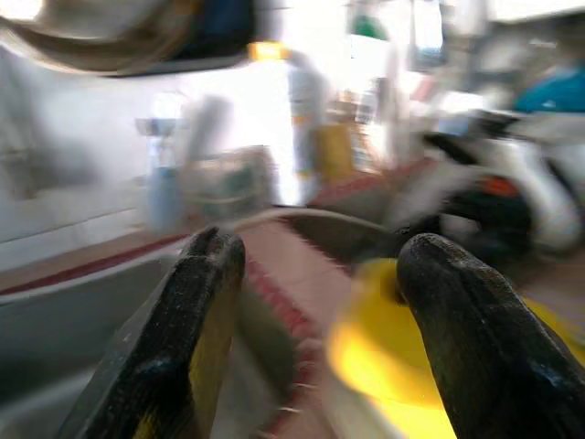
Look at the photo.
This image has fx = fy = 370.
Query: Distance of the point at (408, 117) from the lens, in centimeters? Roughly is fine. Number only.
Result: 67
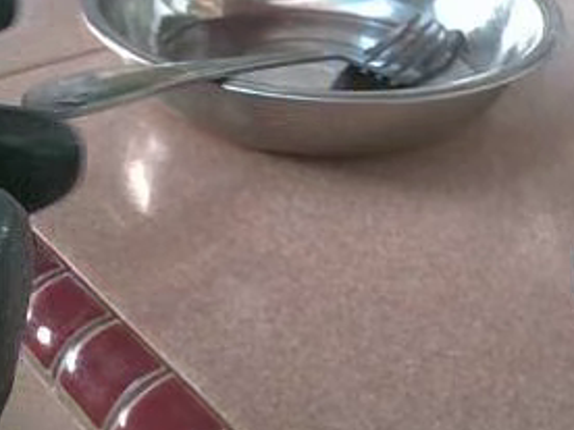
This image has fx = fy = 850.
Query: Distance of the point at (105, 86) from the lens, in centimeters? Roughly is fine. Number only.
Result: 17
